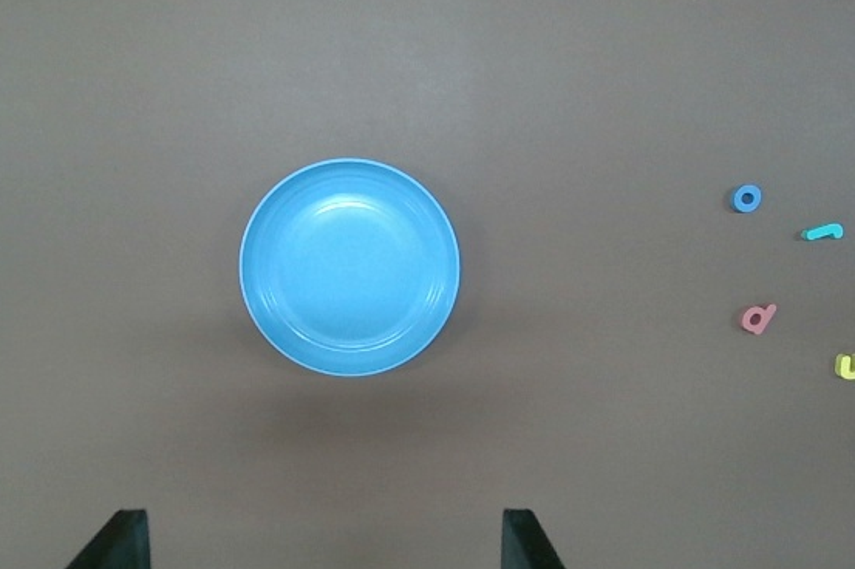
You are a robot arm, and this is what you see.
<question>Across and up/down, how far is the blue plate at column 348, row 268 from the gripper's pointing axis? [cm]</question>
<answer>Aligning the claw with the blue plate at column 348, row 268 in the gripper's own frame takes 0.5 cm to the left and 5.3 cm up.</answer>
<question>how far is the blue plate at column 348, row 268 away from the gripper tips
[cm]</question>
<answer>The blue plate at column 348, row 268 lies roughly 39.8 cm from the fingertips.</answer>
